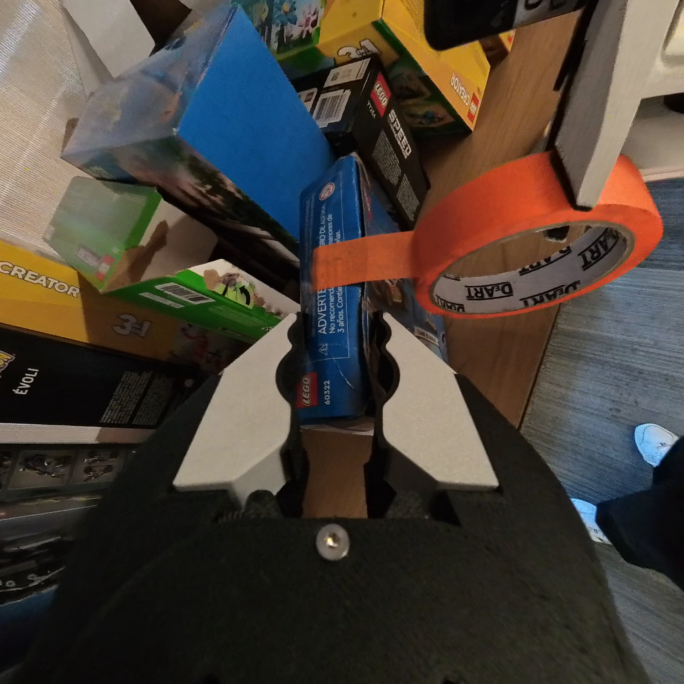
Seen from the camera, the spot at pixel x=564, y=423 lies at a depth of 1117 mm.
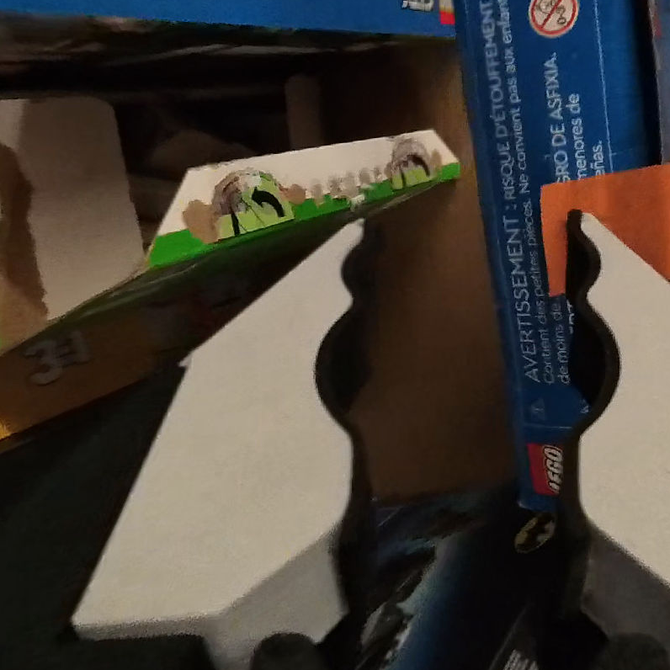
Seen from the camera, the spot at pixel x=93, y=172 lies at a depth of 271 mm.
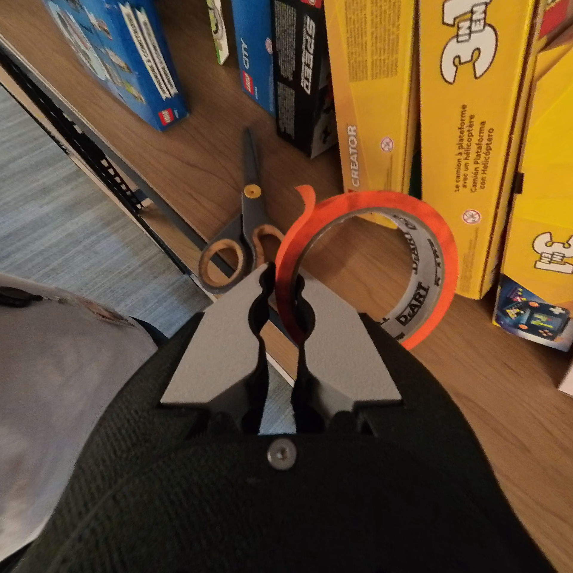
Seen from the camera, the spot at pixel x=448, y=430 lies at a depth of 58 mm.
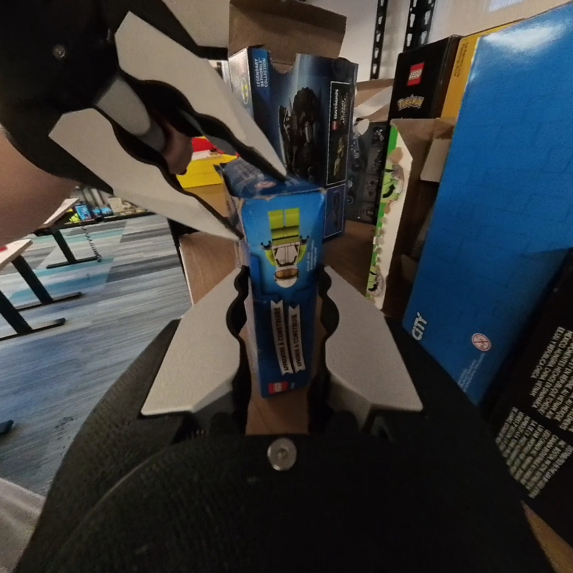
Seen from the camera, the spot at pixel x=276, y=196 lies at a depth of 110 mm.
